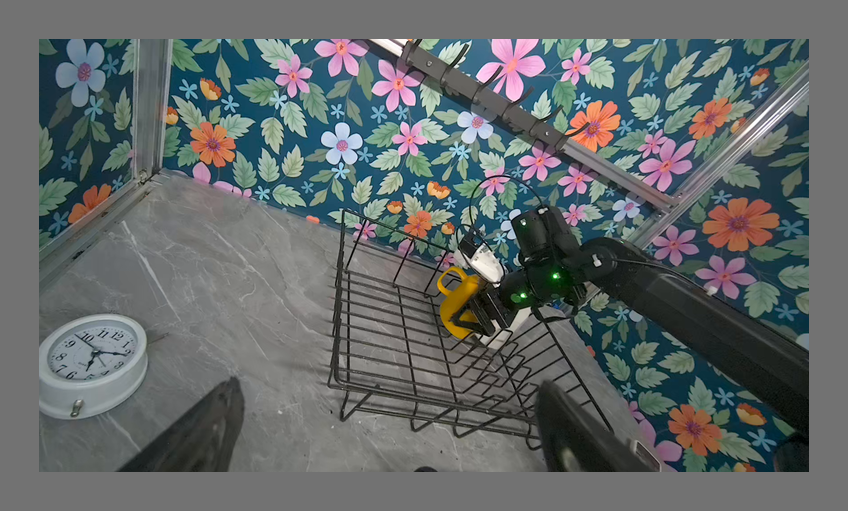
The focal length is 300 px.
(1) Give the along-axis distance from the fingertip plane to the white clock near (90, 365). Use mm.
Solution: 150mm
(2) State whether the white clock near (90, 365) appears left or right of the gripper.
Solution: left
